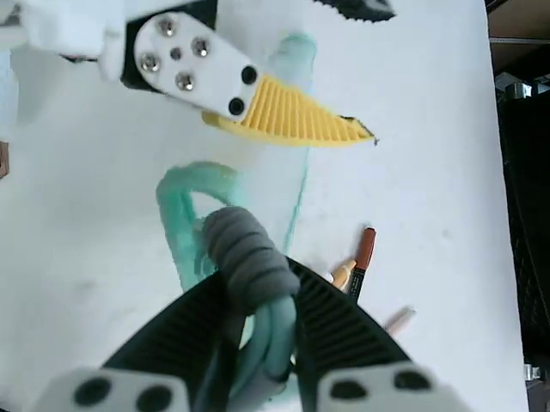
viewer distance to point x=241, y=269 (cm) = 10.8
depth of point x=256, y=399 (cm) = 10.4
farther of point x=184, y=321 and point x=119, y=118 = point x=119, y=118
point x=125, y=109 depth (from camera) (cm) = 28.8
